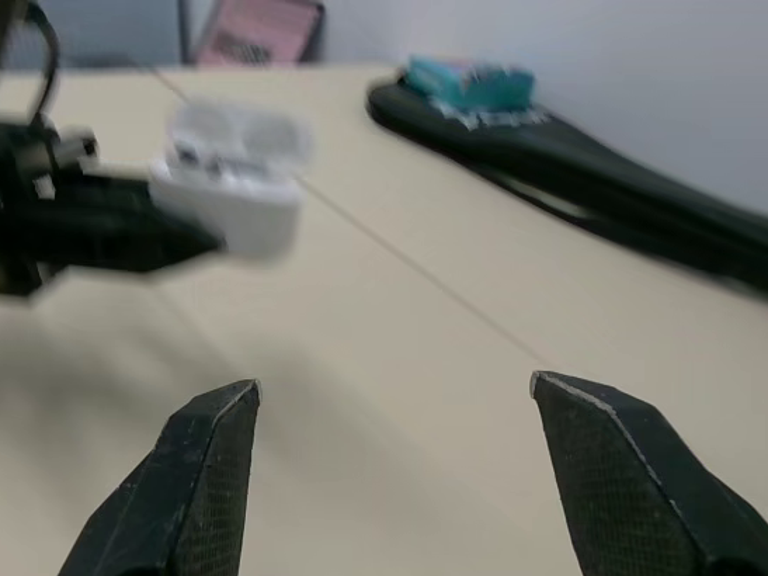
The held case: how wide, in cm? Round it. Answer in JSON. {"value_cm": 5}
